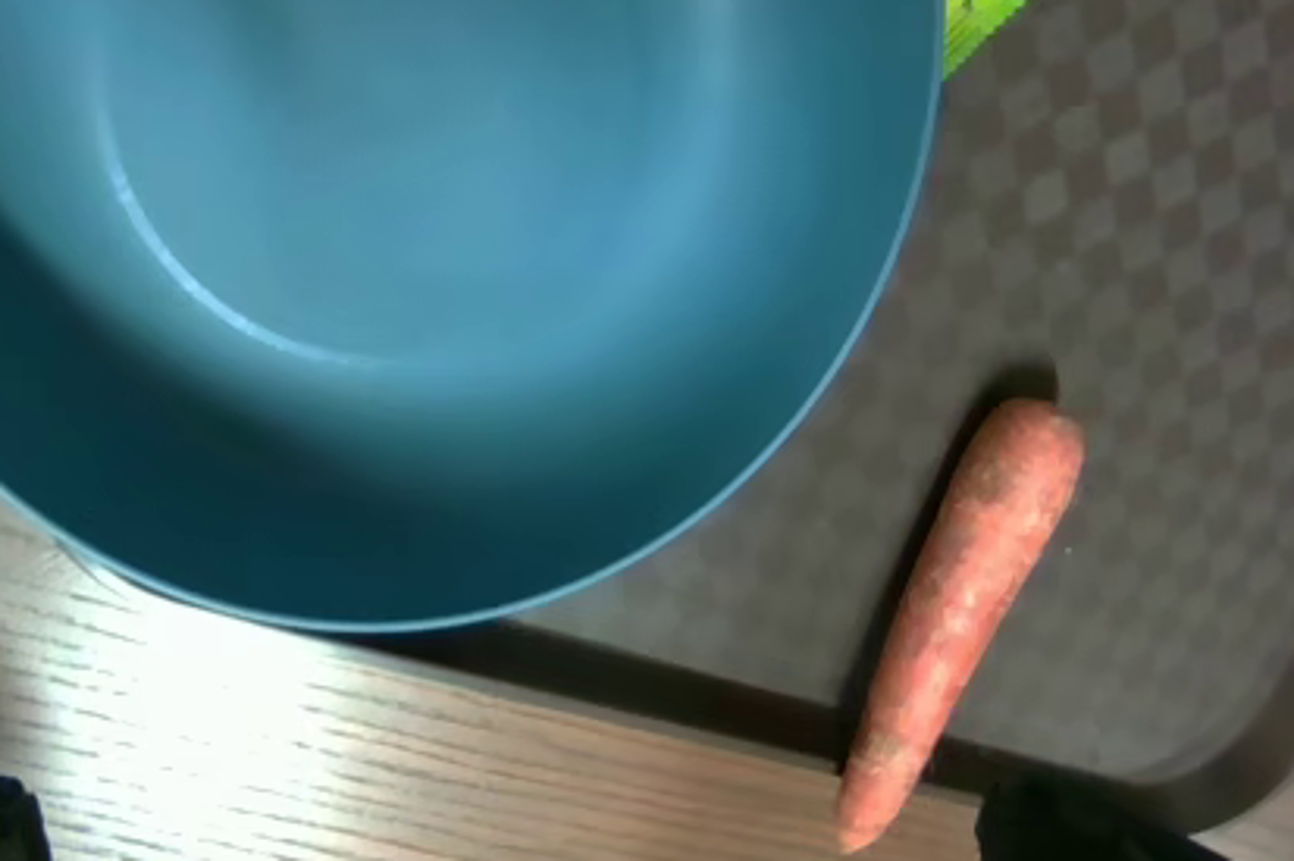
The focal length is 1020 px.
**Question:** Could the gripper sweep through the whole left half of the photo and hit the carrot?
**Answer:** no

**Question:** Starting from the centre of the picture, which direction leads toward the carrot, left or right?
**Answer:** right

